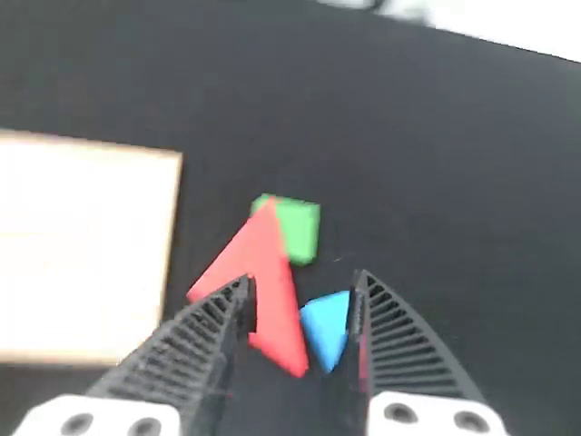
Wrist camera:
Straight-line distance, the green square at (295, 227) to the surface at (55, 120)?
Answer: 157 millimeters
Depth order question: does the tray at (82, 245) come after the surface at (293, 127) going away from the camera? Return a boolean.
Answer: False
Figure out whether the surface at (353, 150) or the light blue triangle at (325, 327) is nearer the camera.
Answer: The light blue triangle at (325, 327)
i need the depth for the surface at (177, 357)
Answer: 92 millimeters
Looking at this photo, is the surface at (258, 380) or the surface at (546, 331) farther from where the picture was taken?
Answer: The surface at (546, 331)
